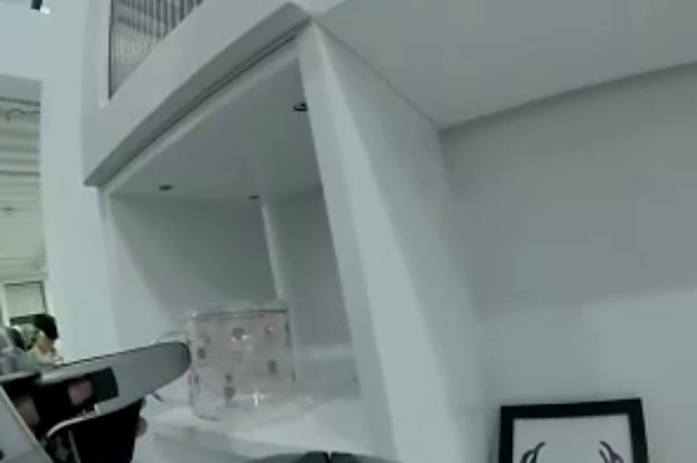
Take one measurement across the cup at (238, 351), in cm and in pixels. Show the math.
Physical size: about 8.1 cm
Opposite edges: (235, 308), (244, 412)
Size in pixels = sqrt((244 - 235)^2 + (412 - 308)^2) = 104 px
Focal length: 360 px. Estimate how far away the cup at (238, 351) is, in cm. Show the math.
Depth = focal length * physical size / size in pixels = 360 * 8.1 / 104 = 28.0 cm
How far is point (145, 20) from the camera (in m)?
0.252
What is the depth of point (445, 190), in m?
0.350
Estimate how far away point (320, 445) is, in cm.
21.2
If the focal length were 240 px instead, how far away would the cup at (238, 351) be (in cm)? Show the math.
Depth = focal length * physical size / size in pixels = 240 * 8.1 / 104 = 18.7 cm
